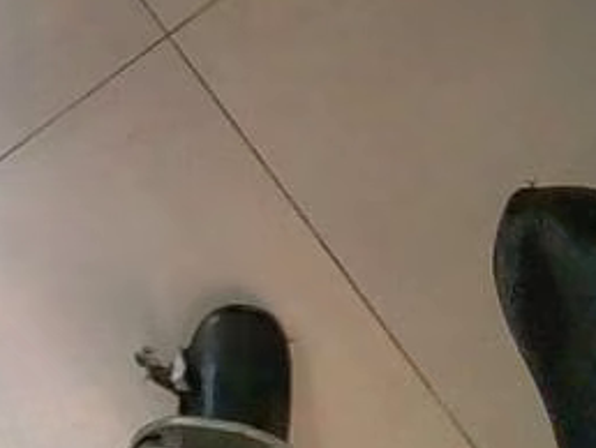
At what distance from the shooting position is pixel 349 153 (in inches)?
24.43

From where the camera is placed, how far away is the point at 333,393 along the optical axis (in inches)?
24.99

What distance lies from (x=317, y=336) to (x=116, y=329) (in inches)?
5.20

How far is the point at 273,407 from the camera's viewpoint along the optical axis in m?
0.570

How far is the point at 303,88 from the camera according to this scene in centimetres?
61.5

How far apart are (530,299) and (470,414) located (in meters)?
0.554

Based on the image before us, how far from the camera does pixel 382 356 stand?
0.633 m

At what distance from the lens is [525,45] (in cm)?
61.7

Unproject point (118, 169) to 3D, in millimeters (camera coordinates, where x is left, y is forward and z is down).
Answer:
(119, 616, -36)

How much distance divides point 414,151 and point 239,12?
5.70 inches

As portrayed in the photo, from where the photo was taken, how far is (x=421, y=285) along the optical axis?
2.065 ft

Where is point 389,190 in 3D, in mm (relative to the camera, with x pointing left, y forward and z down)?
(-57, 623, -23)

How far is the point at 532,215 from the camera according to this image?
0.100 meters

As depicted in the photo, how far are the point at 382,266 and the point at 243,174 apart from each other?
0.351ft

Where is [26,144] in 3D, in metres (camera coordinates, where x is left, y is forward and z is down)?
(0.182, 0.611, -0.053)

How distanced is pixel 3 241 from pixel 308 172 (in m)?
0.209

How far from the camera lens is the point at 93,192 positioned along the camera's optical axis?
0.616 m

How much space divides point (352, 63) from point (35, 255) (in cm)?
24.6
